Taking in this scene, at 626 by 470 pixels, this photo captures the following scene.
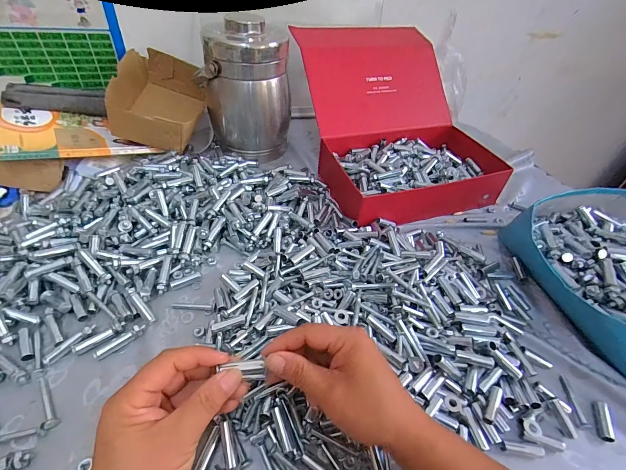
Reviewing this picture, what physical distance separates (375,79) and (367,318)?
1.579 feet

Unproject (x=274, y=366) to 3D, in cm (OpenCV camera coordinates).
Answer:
(-3.2, 11.1, 27.0)

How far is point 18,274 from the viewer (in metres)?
0.390

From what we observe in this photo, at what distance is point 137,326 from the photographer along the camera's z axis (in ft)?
1.218

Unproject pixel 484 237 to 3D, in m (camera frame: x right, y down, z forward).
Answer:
(0.293, 0.004, 0.540)

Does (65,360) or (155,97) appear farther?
(155,97)

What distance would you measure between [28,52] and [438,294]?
0.823 meters

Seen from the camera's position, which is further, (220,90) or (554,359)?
(220,90)

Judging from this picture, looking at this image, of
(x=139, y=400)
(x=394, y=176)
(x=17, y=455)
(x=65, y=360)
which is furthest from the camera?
(x=394, y=176)

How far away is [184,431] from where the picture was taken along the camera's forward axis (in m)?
0.222

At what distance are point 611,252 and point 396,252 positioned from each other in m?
0.281

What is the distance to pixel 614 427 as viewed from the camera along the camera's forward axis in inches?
13.55

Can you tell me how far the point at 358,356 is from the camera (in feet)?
0.843

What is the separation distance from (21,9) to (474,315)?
2.843 ft

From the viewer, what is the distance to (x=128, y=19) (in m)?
0.610

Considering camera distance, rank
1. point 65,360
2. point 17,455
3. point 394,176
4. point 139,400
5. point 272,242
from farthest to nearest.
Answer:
point 394,176 > point 272,242 > point 65,360 > point 17,455 > point 139,400

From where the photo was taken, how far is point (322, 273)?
16.65 inches

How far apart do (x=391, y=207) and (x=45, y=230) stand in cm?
49.5

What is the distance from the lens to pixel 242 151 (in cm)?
64.3

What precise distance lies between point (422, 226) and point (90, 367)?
1.630ft

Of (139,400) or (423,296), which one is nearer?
(139,400)

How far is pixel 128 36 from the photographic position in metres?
0.625

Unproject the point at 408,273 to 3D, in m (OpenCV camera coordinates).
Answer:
(0.123, 0.049, 0.409)
